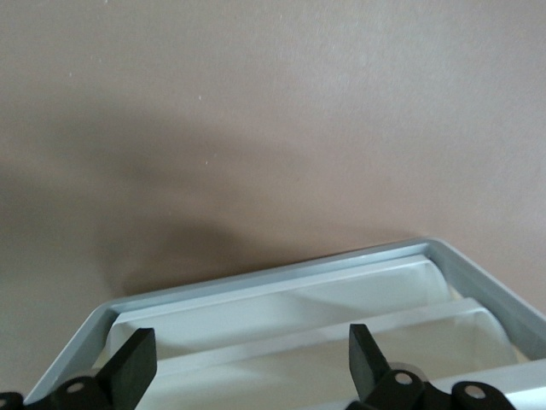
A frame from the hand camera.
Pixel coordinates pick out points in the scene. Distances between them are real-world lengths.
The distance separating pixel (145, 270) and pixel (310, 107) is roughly 18.4 cm.
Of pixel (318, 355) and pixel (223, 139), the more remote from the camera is pixel (223, 139).
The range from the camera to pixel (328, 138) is 24.0 cm.
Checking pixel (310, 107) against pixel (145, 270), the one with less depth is pixel (310, 107).
